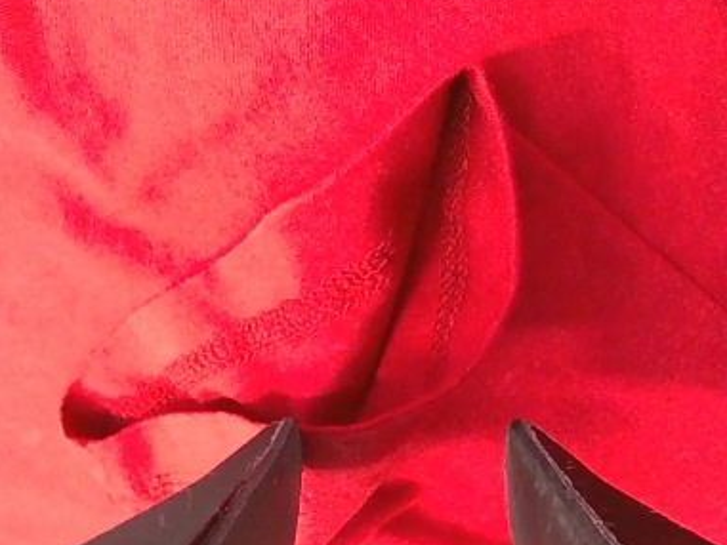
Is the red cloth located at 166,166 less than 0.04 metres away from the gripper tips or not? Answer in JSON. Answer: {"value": false}
